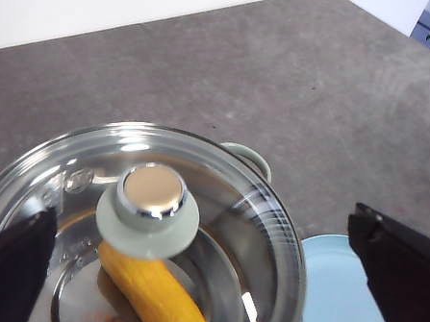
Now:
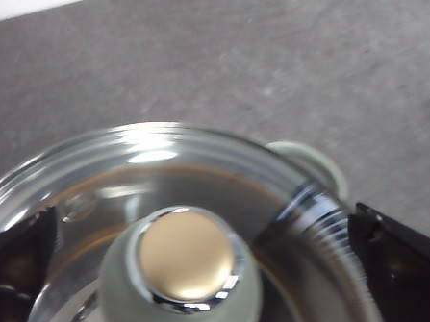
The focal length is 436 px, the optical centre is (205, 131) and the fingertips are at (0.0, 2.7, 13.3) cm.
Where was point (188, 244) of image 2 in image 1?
[155, 184]
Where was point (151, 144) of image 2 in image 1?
[133, 138]
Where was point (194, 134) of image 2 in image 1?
[166, 132]
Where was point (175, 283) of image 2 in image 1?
[147, 204]
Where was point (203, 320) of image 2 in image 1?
[160, 230]
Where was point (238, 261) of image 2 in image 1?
[184, 196]
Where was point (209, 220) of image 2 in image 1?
[169, 172]
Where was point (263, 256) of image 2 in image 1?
[213, 231]
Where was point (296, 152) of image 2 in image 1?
[241, 150]
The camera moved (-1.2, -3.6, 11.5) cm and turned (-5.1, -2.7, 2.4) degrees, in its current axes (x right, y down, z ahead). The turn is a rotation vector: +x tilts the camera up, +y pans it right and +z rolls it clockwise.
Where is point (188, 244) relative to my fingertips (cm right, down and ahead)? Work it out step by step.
In image 1: (155, 184)
Lens distortion: small
Without the rotation = (155, 184) rotated by (5.1, 2.7, -2.4) degrees = (177, 146)
Disparity in y = 146 - 244 = -98 px
Pixels from centre = 146 - 131 = 15 px
Depth = (focal length * move down - pixels from centre * move ahead) / disparity = (436 * (-3.6) - 15 * 11.5) / (-98) = (-1569.6 - 172.5) / (-98) = -1742.1 / (-98) = 17.8 cm
Right of the camera = (x - centre x) * depth / focal length = (188 - 205) * 17.8 / 436 = -0.7 cm
Down from the camera = (y - centre y) * depth / focal length = (244 - 131) * 17.8 / 436 = 4.6 cm
From the fingertips = (right, down, depth) - fingertips = (-0.7, 4.6, 17.8) - (0.0, 2.7, 13.3) = (-0.7, 1.9, 4.5) cm
Would the fingertips close on that exact spot? no
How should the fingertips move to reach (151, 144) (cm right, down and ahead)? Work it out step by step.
In image 1: (133, 138)
Lens distortion: small
Without the rotation = (133, 138) rotated by (5.1, 2.7, -2.4) degrees = (153, 102)
Disparity in y = 102 - 144 = -42 px
Pixels from centre = 102 - 131 = -29 px
Depth = (focal length * move down - pixels from centre * move ahead) / disparity = (436 * (-3.6) - (-29) * 11.5) / (-42) = (-1569.6 - (-333.5)) / (-42) = -1236.1 / (-42) = 29.4 cm
Right of the camera = (x - centre x) * depth / focal length = (151 - 205) * 29.4 / 436 = -3.6 cm
Down from the camera = (y - centre y) * depth / focal length = (144 - 131) * 29.4 / 436 = 0.9 cm
From the fingertips = (right, down, depth) - fingertips = (-3.6, 0.9, 29.4) - (0.0, 2.7, 13.3) = (-3.6, -1.8, 16.1) cm
Would the fingertips close on that exact spot? no
